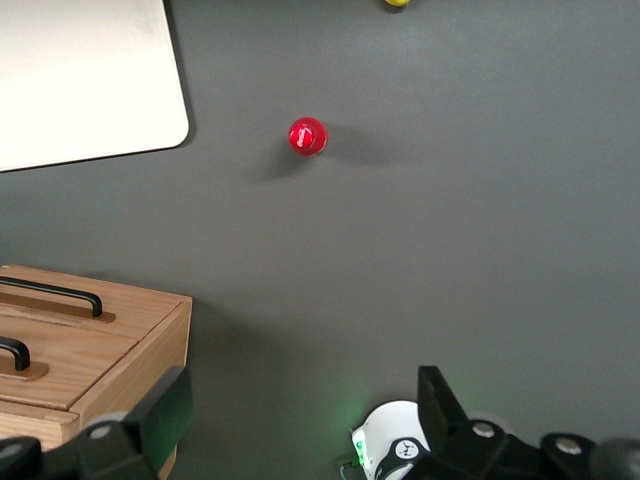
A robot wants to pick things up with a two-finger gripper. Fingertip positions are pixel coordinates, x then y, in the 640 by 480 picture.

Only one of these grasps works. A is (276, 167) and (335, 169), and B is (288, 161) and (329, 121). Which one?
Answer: B

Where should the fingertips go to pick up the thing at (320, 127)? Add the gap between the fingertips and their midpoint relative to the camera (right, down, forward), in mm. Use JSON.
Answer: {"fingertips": [[298, 161], [315, 115]], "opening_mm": 63, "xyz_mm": [-23, -133, 504]}

